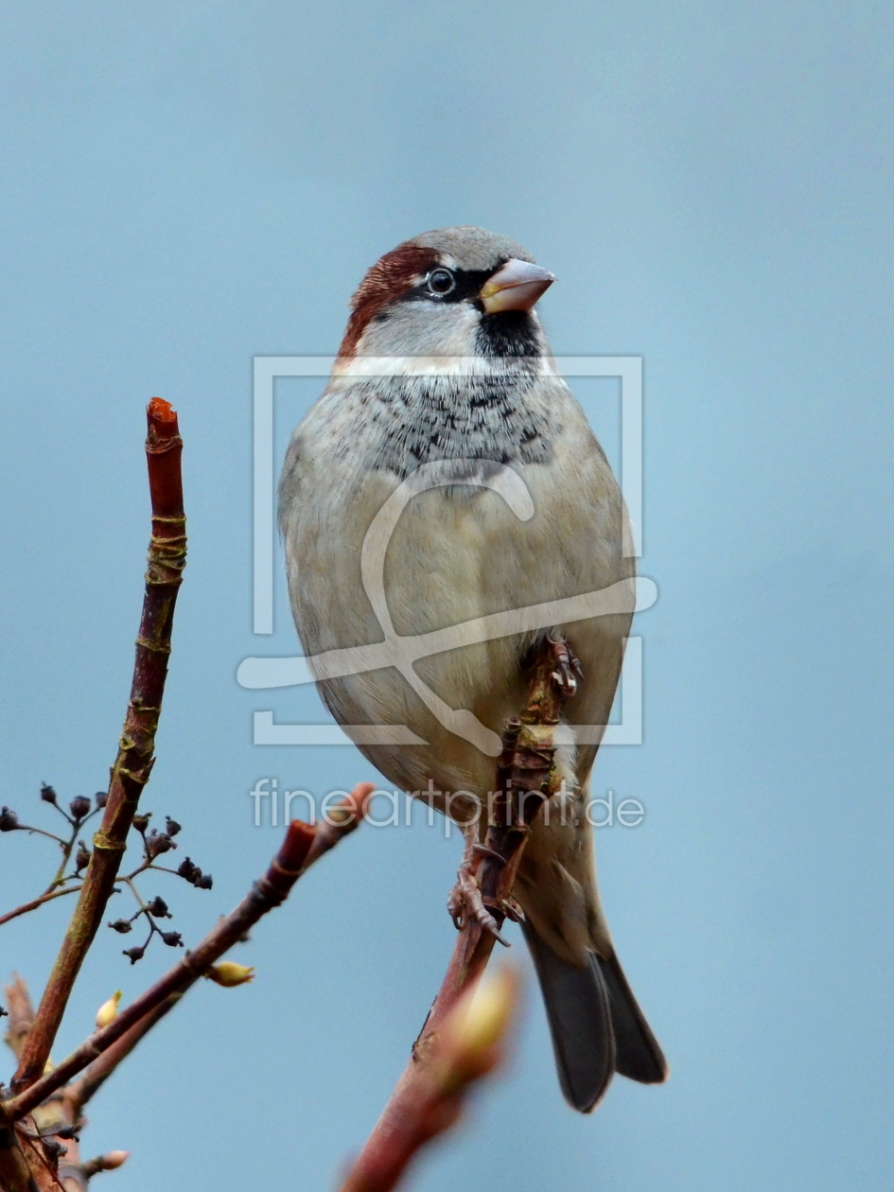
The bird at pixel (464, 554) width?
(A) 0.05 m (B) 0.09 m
A

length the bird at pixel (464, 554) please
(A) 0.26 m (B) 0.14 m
B

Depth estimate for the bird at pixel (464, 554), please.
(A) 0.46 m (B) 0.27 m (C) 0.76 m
B

